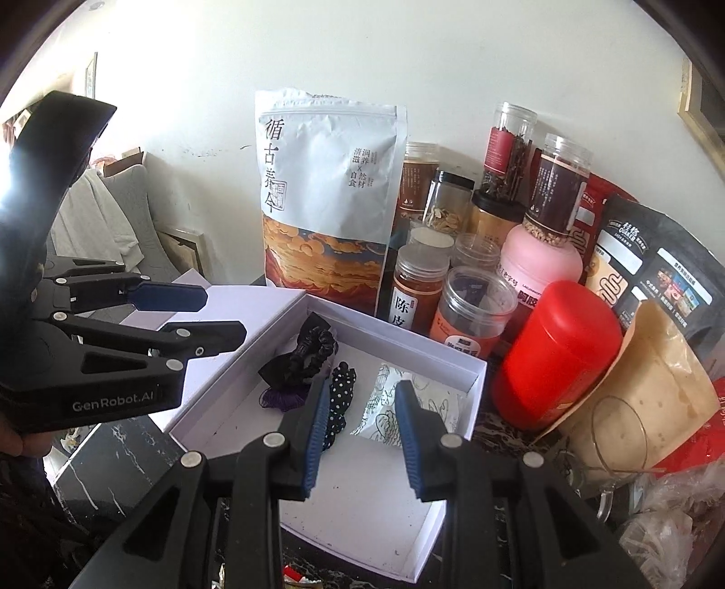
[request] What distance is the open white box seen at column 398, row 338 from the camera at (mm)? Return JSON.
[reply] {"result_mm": 309}
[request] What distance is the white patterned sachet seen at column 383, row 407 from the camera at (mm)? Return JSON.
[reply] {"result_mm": 234}
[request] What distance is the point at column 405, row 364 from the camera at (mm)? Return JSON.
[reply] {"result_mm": 324}
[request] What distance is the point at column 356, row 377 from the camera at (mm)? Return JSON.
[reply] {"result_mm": 294}
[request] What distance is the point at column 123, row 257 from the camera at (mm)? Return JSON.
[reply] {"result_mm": 613}
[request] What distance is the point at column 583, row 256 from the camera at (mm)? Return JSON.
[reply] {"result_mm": 294}
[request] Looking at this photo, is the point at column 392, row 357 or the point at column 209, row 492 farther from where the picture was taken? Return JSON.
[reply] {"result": "point at column 392, row 357"}
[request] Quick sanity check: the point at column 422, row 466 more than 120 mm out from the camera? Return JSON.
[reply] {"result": false}
